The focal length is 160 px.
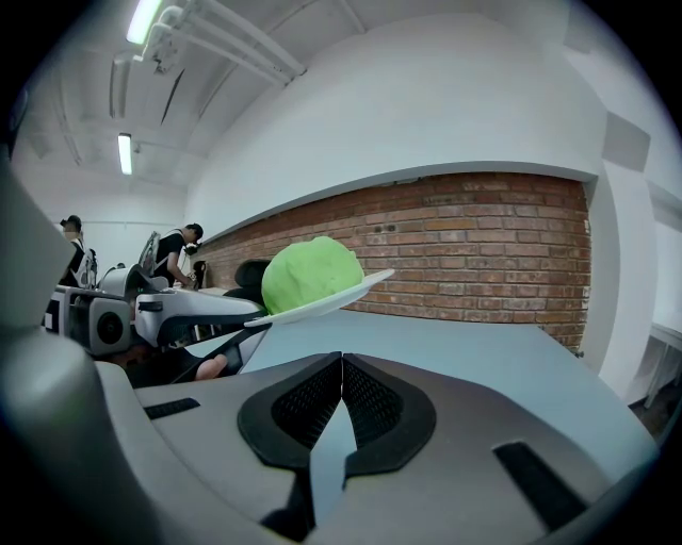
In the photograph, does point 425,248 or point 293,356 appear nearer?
point 293,356

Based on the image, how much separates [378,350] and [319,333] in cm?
24.0

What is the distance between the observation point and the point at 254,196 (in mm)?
1103

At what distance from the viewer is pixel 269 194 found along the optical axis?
1002 millimetres

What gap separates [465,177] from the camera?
54.8 cm

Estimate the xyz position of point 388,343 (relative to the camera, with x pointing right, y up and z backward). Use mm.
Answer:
(154, -235, -499)

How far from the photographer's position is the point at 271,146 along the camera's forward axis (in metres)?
0.990

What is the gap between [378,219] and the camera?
77.4 cm

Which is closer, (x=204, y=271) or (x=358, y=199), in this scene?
(x=358, y=199)

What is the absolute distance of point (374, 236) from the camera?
791 mm

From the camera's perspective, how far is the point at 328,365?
89 millimetres

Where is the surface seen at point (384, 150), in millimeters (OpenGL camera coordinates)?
(187, 543, -601)

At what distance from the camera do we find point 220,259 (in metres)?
1.819

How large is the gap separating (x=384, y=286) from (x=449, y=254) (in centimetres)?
33.5

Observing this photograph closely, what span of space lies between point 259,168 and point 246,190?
22.4 cm

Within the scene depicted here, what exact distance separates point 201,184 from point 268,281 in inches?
131.51

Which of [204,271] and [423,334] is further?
[204,271]

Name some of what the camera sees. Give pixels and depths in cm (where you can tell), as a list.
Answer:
- cabbage (312,274)
- table (481,350): 36.5 cm
- plate (330,298)
